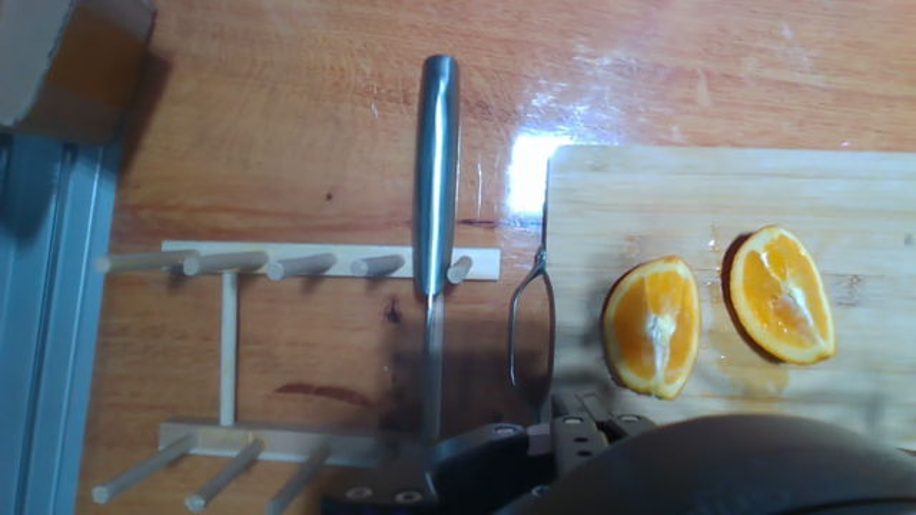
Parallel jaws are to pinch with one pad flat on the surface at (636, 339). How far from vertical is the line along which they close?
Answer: 31°
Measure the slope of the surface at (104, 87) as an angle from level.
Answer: 86°
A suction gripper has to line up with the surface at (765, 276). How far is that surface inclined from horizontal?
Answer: 25°
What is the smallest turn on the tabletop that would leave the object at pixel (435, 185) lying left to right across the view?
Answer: 87°
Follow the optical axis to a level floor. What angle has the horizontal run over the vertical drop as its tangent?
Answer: 4°
